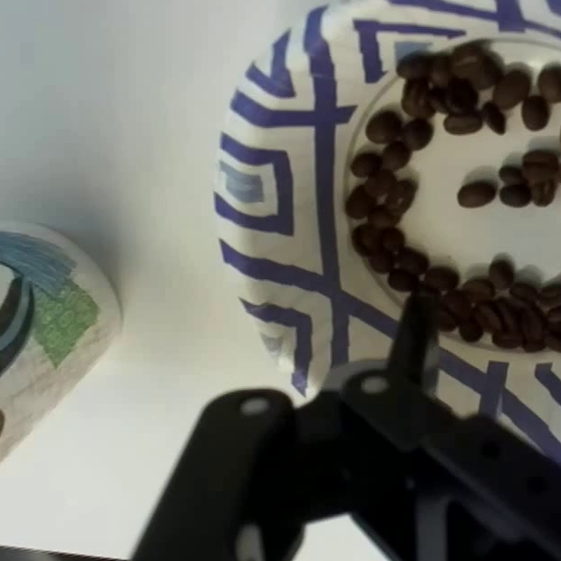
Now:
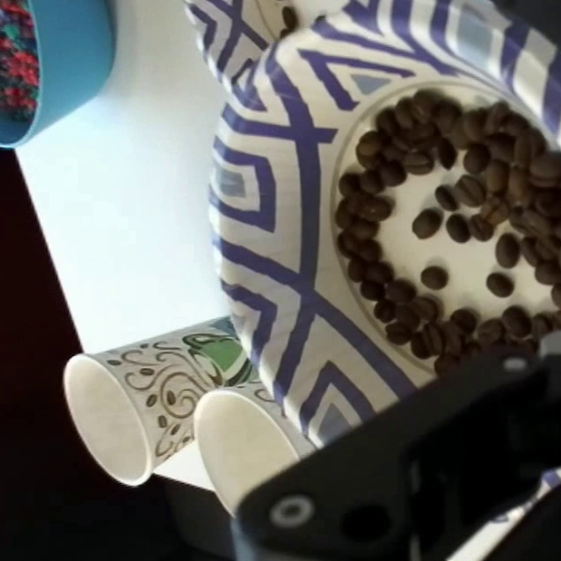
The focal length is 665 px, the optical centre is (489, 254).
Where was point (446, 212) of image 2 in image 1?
moved
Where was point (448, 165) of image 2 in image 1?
moved
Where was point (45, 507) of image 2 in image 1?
out of view
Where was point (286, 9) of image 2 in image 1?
out of view
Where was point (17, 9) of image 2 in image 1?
out of view
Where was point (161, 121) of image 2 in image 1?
out of view
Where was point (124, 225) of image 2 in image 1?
out of view
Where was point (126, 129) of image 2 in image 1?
out of view
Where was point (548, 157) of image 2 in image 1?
moved
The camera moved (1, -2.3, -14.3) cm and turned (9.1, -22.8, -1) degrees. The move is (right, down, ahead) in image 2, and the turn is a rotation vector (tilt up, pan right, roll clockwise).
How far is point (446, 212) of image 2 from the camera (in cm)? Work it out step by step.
Match in image 1: it moved, so can't triangulate
Depth by eye ≈ 20.3 cm
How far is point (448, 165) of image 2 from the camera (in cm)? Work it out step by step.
Match in image 1: it moved, so can't triangulate
Depth by eye ≈ 19.5 cm
